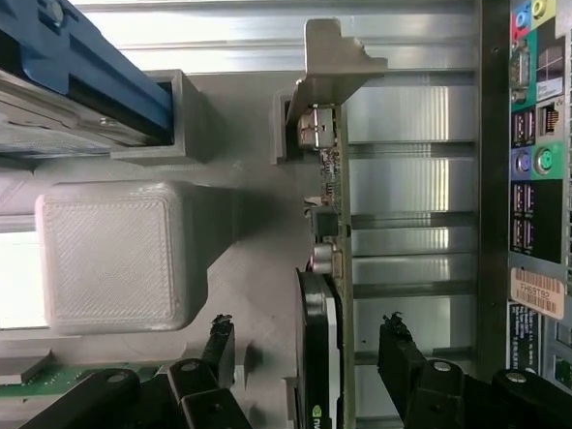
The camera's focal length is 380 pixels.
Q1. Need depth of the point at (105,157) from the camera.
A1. 20.1 centimetres

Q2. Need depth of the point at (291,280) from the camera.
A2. 21.0 centimetres

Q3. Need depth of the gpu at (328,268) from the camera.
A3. 14.0 centimetres

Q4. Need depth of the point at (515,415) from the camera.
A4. 8.6 centimetres

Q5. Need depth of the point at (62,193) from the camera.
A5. 6.9 centimetres

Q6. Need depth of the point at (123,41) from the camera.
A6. 20.8 centimetres

